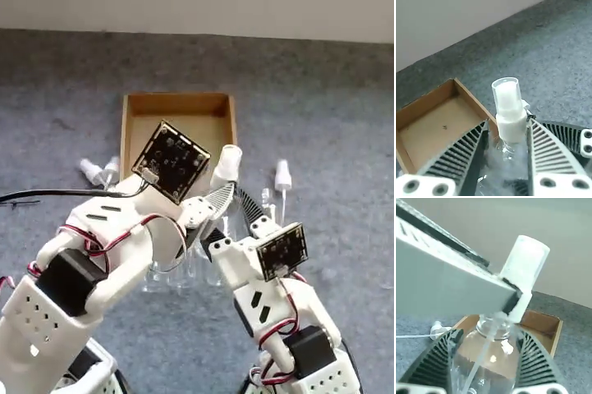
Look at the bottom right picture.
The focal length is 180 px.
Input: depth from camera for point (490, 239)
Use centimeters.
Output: 51.2 cm
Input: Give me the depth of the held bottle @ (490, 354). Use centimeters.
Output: 10.0 cm
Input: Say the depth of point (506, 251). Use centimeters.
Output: 50.2 cm
